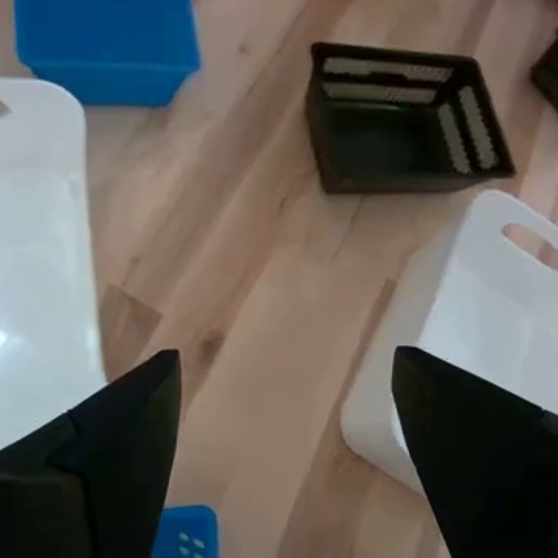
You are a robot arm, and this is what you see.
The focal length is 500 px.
<question>The black basket near x=402, y=118: offset from the fingertips, in the hand frame, in millimeters? No need to be exact.</question>
<answer>right: 133 mm, then up: 42 mm, then forward: 377 mm</answer>
<question>In the left-right direction, how far is the blue basket near x=109, y=47 from the fingers, in millimeters? No need to be exact.</question>
<answer>left: 113 mm</answer>
<question>Figure out if the end effector must move up or down in its own image frame to point at the blue basket near x=109, y=47.</question>
<answer>up</answer>
<question>Is the gripper going to be short of the blue basket near x=109, y=47 even after moving 800 mm in the direction it points? (Y/N)</question>
<answer>N</answer>
